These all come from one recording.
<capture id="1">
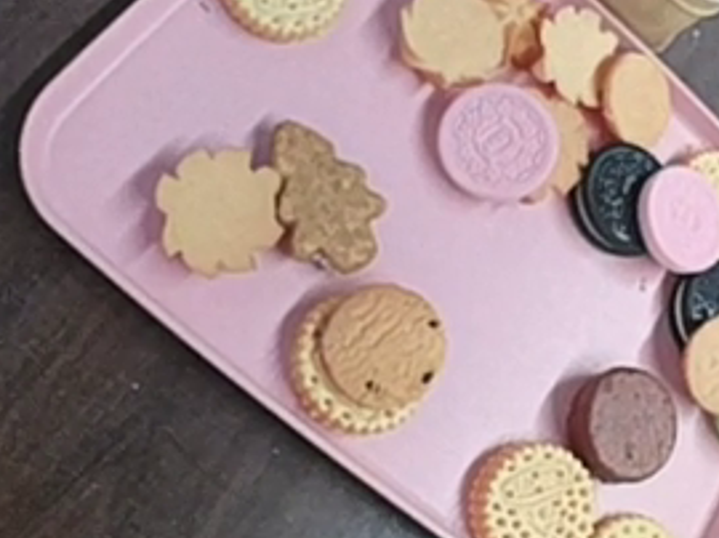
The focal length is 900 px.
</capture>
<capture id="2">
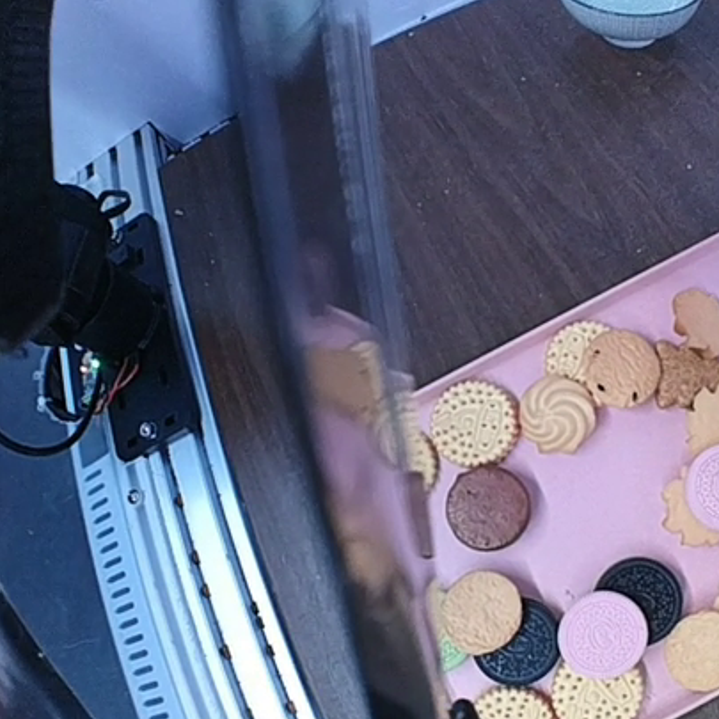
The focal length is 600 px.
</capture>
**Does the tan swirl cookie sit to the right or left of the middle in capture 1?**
left

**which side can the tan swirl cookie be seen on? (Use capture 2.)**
right

